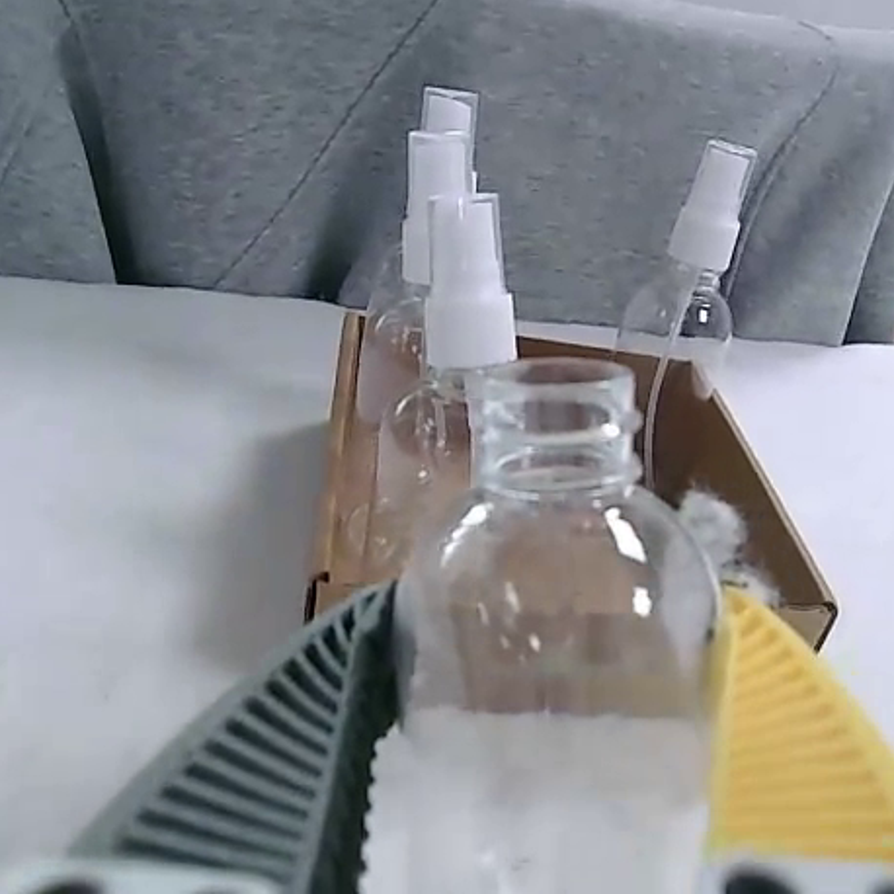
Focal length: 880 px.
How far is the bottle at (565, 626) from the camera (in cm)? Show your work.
Real span ≈ 4.1 cm
Edge pixels: (397, 626), (713, 626)
Apparent span = 713 - 397 = 316 px
Depth = focal length × real span / apparent span = 880 × 4.1 / 316 = 11.4 cm
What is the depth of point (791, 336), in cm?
61.9
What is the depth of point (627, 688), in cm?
10.8
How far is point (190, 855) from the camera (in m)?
0.08
